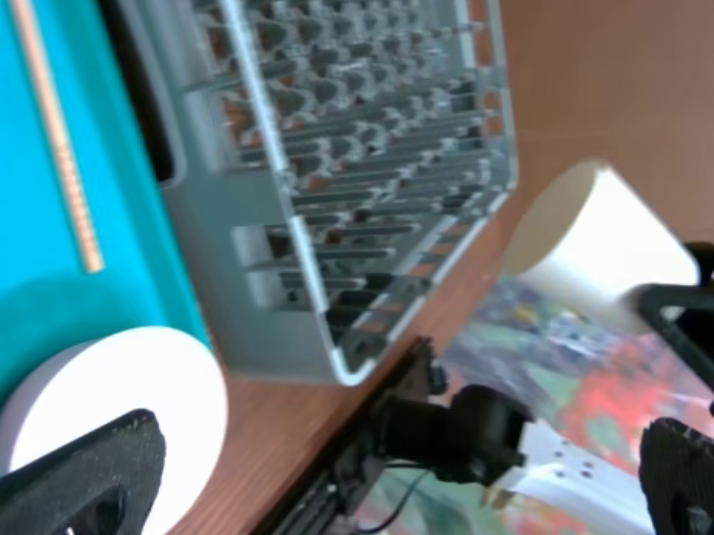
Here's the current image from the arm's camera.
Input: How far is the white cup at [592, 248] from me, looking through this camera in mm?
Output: It's roughly 256 mm from the lens.
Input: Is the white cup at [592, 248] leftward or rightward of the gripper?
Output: Looks like right.
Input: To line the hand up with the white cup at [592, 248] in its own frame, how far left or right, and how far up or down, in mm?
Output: The gripper should go 97 mm to the right and 36 mm down.
